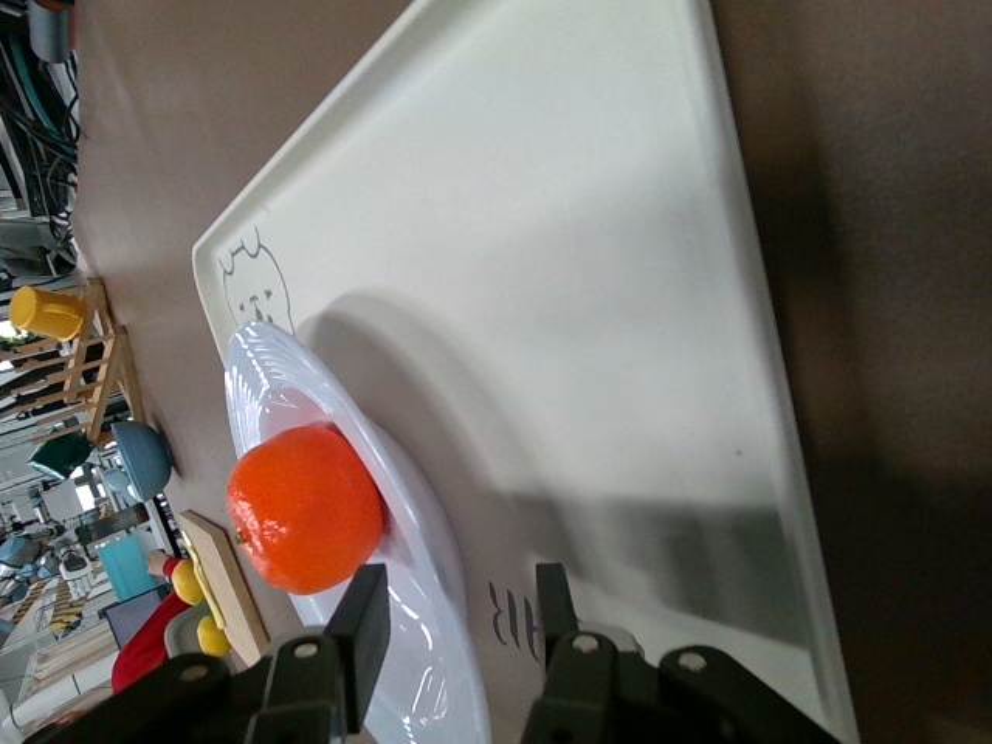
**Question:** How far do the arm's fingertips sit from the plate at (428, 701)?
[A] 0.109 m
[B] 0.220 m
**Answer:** A

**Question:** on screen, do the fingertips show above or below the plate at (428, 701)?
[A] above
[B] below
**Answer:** A

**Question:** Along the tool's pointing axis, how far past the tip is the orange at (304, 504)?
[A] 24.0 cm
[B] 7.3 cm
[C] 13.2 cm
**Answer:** B

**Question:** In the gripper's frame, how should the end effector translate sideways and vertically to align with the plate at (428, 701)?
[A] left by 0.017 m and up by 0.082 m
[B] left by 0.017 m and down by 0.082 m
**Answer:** B

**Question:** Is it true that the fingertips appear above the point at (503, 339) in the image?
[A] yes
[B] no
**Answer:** B

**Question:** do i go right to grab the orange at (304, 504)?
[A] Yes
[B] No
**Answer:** B

